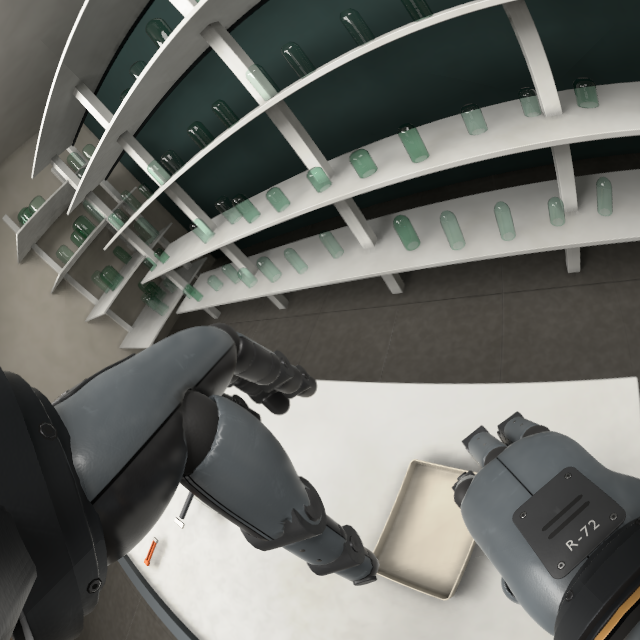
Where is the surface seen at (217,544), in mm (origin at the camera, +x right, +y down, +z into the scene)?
(-213, 467, 540)

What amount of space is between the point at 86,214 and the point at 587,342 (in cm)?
436.6

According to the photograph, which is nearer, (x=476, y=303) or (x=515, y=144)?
(x=515, y=144)

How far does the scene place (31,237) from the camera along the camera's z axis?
6.818 feet

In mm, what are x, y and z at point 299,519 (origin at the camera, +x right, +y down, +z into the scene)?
(-6, 61, 87)

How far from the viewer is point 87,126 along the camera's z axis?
272.7cm

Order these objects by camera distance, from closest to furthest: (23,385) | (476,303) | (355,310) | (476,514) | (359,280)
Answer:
1. (23,385)
2. (476,514)
3. (476,303)
4. (355,310)
5. (359,280)

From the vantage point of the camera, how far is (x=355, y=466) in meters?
0.509

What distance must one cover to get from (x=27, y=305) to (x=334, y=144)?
3.314 meters

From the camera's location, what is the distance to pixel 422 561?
0.346 m

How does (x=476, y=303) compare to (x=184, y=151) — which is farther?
(x=184, y=151)

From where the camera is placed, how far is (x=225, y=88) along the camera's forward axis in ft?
6.957

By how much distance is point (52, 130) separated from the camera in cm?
139.2

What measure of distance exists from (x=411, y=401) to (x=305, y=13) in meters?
2.381

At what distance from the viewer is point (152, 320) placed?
2.891 m

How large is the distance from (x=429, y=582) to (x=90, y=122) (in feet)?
15.062

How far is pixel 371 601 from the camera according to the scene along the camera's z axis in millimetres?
341

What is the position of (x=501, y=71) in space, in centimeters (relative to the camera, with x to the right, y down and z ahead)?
(115.1, -157.6, 140.2)

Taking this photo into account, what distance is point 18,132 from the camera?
1854 millimetres

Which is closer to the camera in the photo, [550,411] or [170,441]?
[170,441]

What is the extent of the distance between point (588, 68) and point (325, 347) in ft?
8.378

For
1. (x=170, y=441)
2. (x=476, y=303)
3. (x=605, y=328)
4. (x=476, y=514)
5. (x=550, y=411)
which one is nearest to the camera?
(x=170, y=441)

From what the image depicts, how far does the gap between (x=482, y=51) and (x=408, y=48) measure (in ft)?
1.571
